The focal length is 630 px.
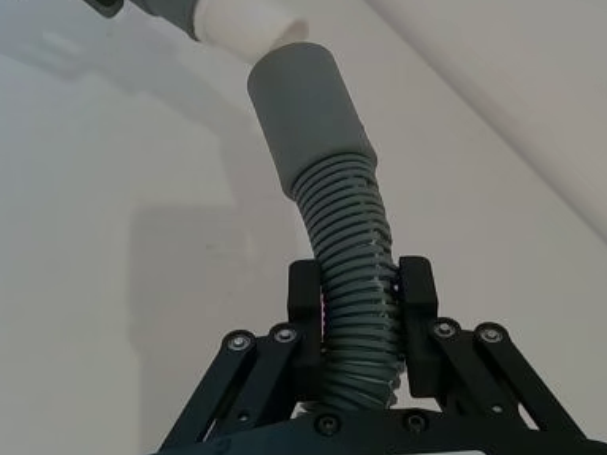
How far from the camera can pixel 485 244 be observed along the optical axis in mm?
302

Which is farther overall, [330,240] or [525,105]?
[525,105]

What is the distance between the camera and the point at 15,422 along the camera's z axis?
0.687 ft

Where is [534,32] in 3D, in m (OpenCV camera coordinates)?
(0.129, -0.108, 0.337)

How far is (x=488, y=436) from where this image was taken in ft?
0.354

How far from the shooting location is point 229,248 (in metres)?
0.262

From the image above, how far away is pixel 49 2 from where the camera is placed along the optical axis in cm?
30.1

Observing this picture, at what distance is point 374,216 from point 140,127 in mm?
159

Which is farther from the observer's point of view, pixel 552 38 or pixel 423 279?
pixel 552 38

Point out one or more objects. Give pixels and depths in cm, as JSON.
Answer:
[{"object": "long hose", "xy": [349, 271], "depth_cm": 15.0}]

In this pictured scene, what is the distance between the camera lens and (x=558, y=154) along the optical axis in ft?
1.139

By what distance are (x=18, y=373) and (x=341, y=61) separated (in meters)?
0.220

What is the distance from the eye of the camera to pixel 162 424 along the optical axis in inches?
8.72

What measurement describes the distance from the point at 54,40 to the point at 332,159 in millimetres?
192

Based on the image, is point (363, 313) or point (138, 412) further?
point (138, 412)

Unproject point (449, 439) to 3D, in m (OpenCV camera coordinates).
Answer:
(0.025, 0.037, 0.107)

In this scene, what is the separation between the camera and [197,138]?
28.5cm

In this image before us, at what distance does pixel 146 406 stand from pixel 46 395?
0.033m
